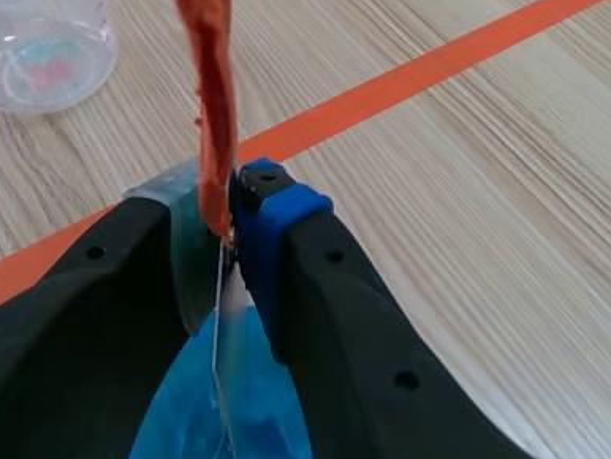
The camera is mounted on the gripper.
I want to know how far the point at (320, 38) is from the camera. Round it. Estimated at 33 cm.
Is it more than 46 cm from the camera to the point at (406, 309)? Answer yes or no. No
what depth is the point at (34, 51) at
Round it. I'd estimate 26 cm.
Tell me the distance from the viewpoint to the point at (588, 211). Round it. Maybe 28 cm.
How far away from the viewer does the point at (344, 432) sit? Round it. Approximately 7 cm.
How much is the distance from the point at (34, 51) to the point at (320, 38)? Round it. 15 cm
